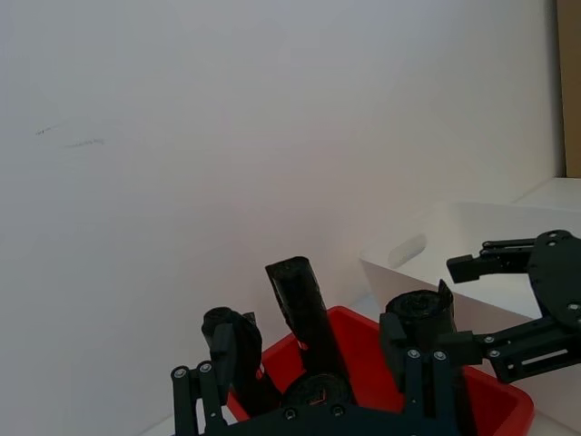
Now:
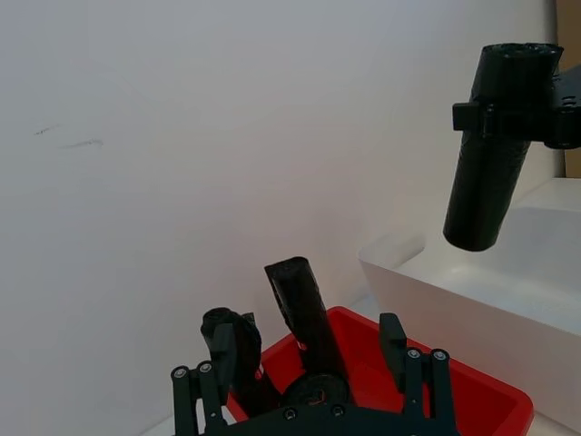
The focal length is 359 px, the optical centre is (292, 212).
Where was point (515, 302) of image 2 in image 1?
[515, 301]
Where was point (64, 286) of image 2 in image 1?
[64, 286]
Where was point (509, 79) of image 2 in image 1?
moved
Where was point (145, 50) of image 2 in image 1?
[146, 49]
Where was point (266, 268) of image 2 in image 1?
[267, 268]
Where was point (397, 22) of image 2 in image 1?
[397, 21]
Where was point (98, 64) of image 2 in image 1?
[98, 63]
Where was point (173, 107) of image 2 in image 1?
[174, 107]
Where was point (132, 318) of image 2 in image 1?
[132, 318]
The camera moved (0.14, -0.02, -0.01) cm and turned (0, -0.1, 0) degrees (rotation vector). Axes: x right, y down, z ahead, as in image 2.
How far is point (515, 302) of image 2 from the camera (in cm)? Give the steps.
Match in image 1: (515, 301)
Lens distortion: small
Without the rotation = (515, 301) rotated by (0, 0.1, 0) degrees = (516, 301)
Parallax in x = 516 − 515 = 1 px, too small to triangulate
Depth ≈ 46.7 cm
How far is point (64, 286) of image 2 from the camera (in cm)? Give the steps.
Match in image 1: (64, 286)
Lens distortion: small
Without the rotation = (64, 286) rotated by (0, 0.1, 0) degrees = (65, 286)
Parallax in x = 65 − 64 = 1 px, too small to triangulate
Depth ≈ 38.4 cm
